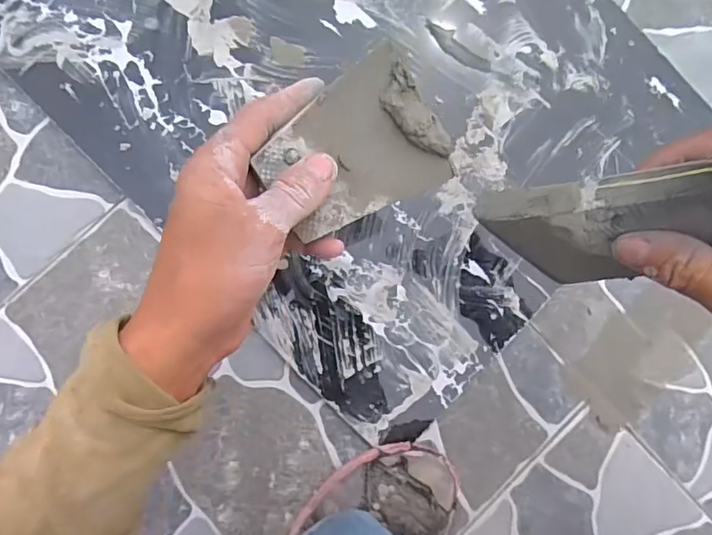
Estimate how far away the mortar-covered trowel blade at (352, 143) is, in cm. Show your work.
Edges: (294, 231), (450, 160)
True size ≈ 9.2 cm
Size in the image = √((450 - 294)² + (231 - 160)²) = 171 px
Focal length ≈ 530 px
Distance from the camera = focal length × true size / size in the image = 530 × 9.2 / 171 = 28.5 cm
